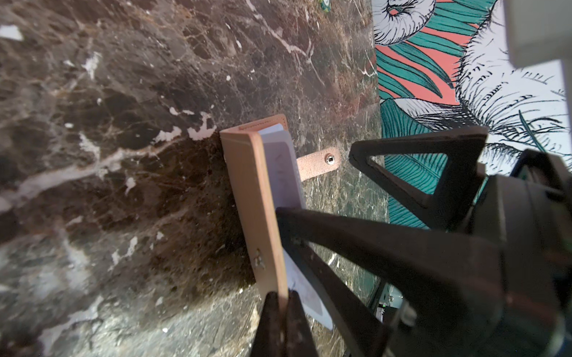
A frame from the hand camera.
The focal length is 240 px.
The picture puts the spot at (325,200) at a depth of 29.0 centimetres.
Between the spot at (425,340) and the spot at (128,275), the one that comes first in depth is the spot at (425,340).
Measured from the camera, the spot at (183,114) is 13.0 centimetres away.
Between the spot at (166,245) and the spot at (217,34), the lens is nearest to the spot at (166,245).
